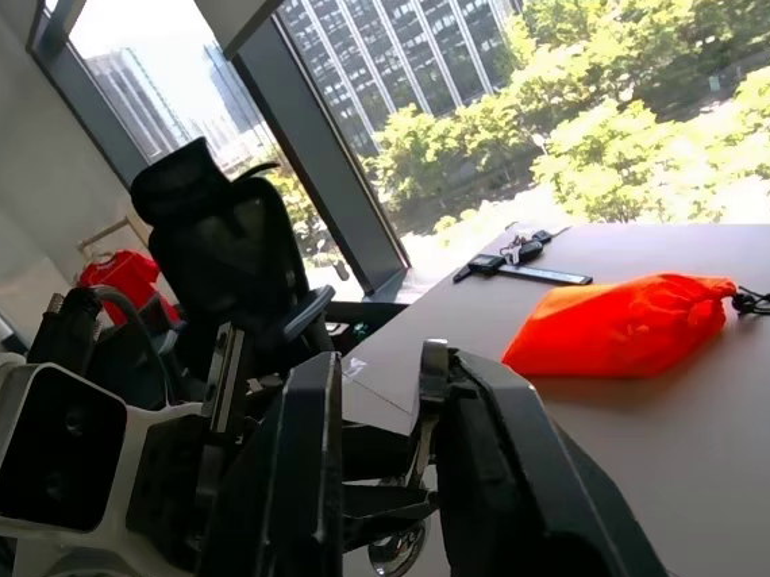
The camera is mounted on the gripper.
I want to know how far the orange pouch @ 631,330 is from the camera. 45.2 cm.
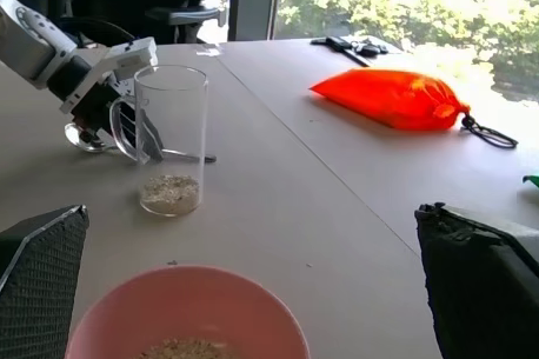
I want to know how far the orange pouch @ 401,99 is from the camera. 61.5 cm.
